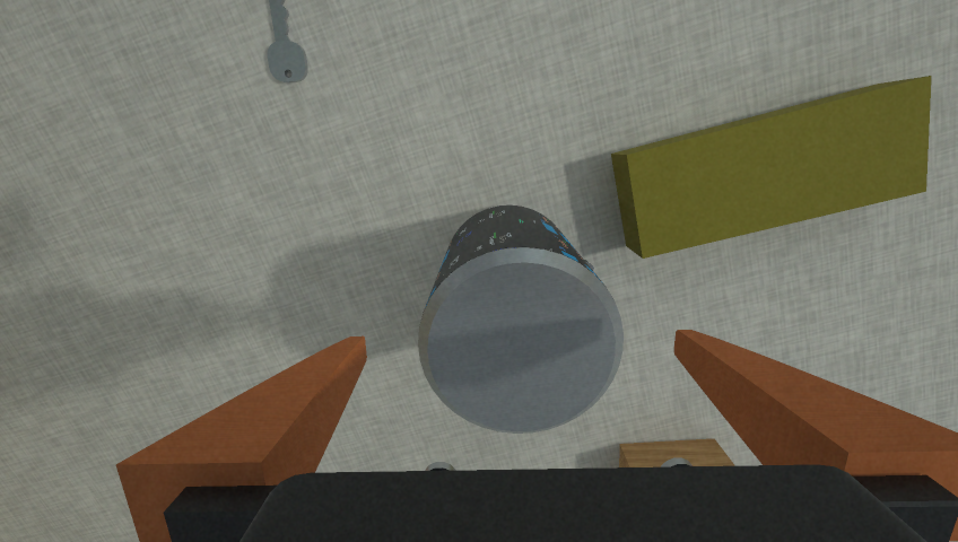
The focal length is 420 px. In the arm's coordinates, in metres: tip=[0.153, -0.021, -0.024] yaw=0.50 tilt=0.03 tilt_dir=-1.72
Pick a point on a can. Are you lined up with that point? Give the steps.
Can: at (517, 325)
Where the gripper would land: (515, 317)
Offset right in the image ≈ 0.001 m
Offset up in the image ≈ -0.003 m
Image right, in the arm's axes = (cos(yaw), sin(yaw)) = (cos(0.50), sin(0.50)) = (0.878, 0.479)
Image up, in the arm's axes = (-sin(yaw), cos(yaw)) = (-0.479, 0.878)
Move = offset right · image right + offset up · image up = 0.001 · (0.878, 0.479) + (-0.003) · (-0.479, 0.878) = (0.002, -0.002) m
Target = tip + move = (0.153, -0.021) + (0.002, -0.002) = (0.155, -0.023) m
Distance to move = √(0.002² + (-0.002)²) = 0.003 m
Lined up (within 0.02 m)? 0.003 < 0.02, so yes
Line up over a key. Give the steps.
Key: at (285, 49)
Where the gripper would land: (515, 317)
Offset right in the image ≈ -0.113 m
Offset up in the image ≈ 0.106 m
Image right, in the arm's axes = (cos(yaw), sin(yaw)) = (cos(0.50), sin(0.50)) = (0.878, 0.479)
Image up, in the arm's axes = (-sin(yaw), cos(yaw)) = (-0.479, 0.878)
Move = offset right · image right + offset up · image up = -0.113 · (0.878, 0.479) + 0.106 · (-0.479, 0.878) = (-0.150, 0.039) m
Target = tip + move = (0.153, -0.021) + (-0.150, 0.039) = (0.003, 0.018) m
Distance to move = √((-0.150)² + 0.039²) = 0.155 m
Lined up before the move (within 0.02 m)? 0.155 ≥ 0.02, so no
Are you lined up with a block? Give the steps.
Block: at (775, 167)
Where the gripper would land: (515, 317)
Offset right in the image ≈ 0.133 m
Offset up in the image ≈ 0.043 m
Image right, in the arm's axes = (cos(yaw), sin(yaw)) = (cos(0.50), sin(0.50)) = (0.878, 0.479)
Image up, in the arm's axes = (-sin(yaw), cos(yaw)) = (-0.479, 0.878)
Move = offset right · image right + offset up · image up = 0.133 · (0.878, 0.479) + 0.043 · (-0.479, 0.878) = (0.096, 0.101) m
Target = tip + move = (0.153, -0.021) + (0.096, 0.101) = (0.249, 0.080) m
Distance to move = √(0.096² + 0.101²) = 0.139 m
Lined up (within 0.02 m)? 0.139 ≥ 0.02, so no
